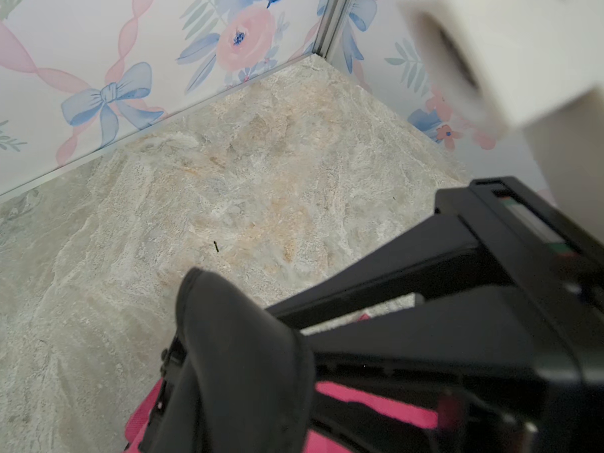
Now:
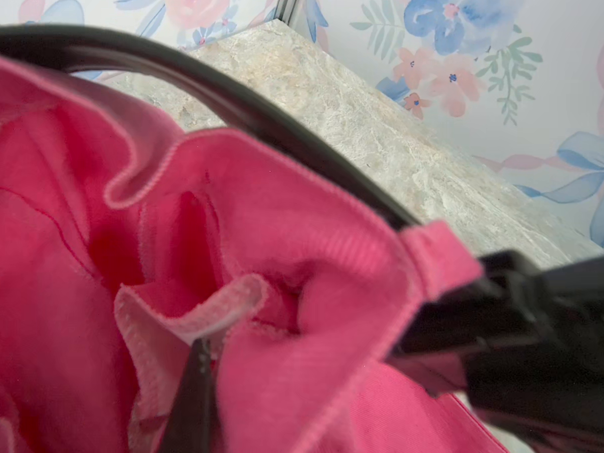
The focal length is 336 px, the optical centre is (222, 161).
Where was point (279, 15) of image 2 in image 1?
[317, 50]
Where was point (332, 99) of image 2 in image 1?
[363, 133]
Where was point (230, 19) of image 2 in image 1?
[271, 58]
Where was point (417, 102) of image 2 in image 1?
[449, 133]
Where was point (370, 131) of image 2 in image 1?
[398, 166]
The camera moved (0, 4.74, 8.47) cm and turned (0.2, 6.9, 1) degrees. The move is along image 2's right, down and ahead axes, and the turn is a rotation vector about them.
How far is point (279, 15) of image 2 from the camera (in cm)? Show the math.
In image 1: (317, 50)
Lens distortion: small, but non-square pixels can throw off triangulation
Estimated depth ≈ 72.2 cm
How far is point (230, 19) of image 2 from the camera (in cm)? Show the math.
In image 1: (271, 58)
Lens distortion: small, but non-square pixels can throw off triangulation
Estimated depth ≈ 63.7 cm
